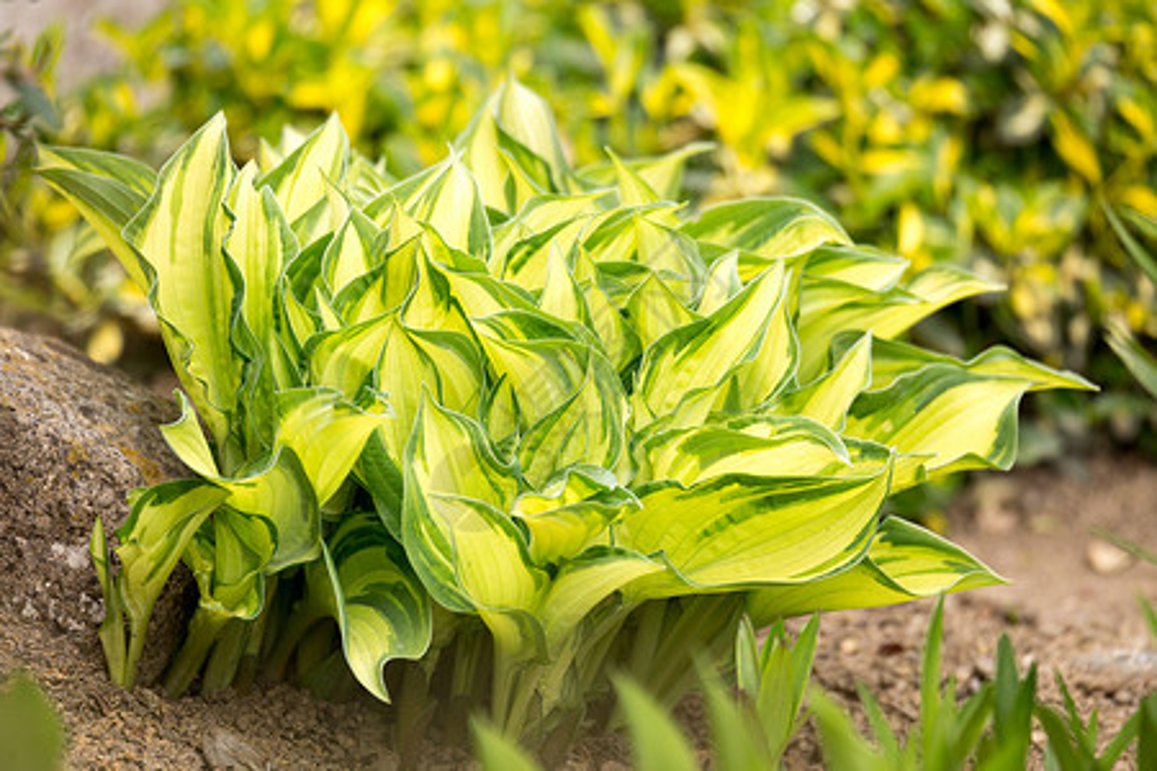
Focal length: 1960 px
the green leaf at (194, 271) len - 14 cm.
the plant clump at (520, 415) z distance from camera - 85 cm.
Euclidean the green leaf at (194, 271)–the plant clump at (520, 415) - 16 cm.
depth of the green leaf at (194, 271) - 88 cm.
